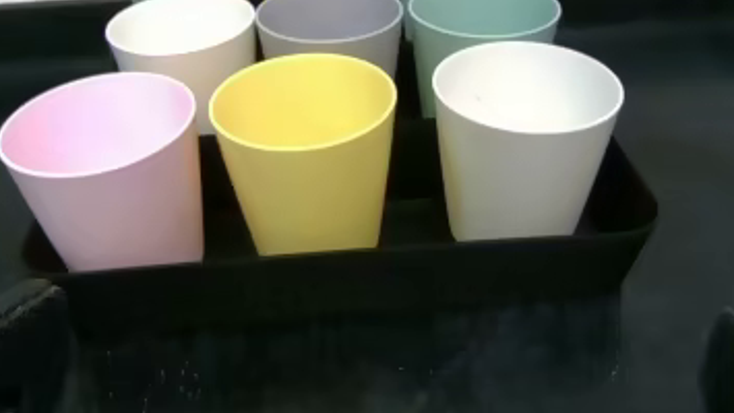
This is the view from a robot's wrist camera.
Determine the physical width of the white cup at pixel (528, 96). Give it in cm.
6.3 centimeters.
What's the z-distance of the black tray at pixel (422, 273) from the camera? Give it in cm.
26.6 centimeters.
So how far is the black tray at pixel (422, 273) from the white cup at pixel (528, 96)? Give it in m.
0.092 meters.
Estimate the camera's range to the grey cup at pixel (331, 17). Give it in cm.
35.8 centimeters.
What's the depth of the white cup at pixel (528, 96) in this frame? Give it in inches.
11.6 inches.
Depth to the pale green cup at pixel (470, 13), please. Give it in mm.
366 millimeters.
